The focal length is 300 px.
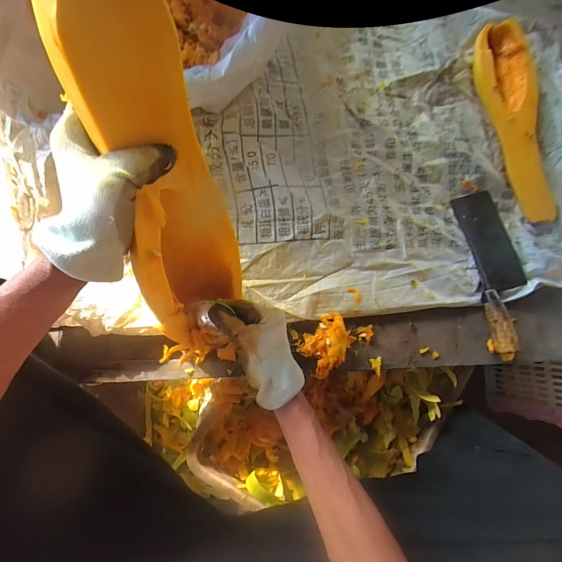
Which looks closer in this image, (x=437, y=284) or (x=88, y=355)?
(x=88, y=355)

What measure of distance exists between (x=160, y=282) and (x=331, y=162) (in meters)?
0.314

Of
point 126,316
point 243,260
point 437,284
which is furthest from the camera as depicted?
point 437,284

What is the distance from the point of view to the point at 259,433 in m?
0.455

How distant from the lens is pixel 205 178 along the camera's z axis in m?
0.267

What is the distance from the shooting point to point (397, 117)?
48.3cm

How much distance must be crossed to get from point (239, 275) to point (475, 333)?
0.379 metres

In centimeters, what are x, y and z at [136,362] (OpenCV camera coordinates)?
(-19.0, 10.8, 37.3)

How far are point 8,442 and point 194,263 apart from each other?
0.793 ft

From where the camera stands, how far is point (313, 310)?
42.6 cm

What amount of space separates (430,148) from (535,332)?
0.332 metres

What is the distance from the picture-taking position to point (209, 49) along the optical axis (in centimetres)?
40.2

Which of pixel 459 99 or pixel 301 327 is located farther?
pixel 459 99

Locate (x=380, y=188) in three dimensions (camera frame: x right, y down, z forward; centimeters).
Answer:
(15.0, -13.9, 46.8)

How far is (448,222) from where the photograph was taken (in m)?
0.489

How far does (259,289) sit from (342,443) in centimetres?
30.5

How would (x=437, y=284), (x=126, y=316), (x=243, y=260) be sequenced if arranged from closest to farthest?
(x=126, y=316)
(x=243, y=260)
(x=437, y=284)

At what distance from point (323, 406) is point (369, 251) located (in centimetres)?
26.5

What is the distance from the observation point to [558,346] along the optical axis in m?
0.475

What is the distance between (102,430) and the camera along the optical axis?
306 millimetres

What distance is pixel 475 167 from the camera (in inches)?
19.15

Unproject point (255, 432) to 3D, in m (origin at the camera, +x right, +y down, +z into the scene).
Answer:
(-0.042, 0.242, 0.459)
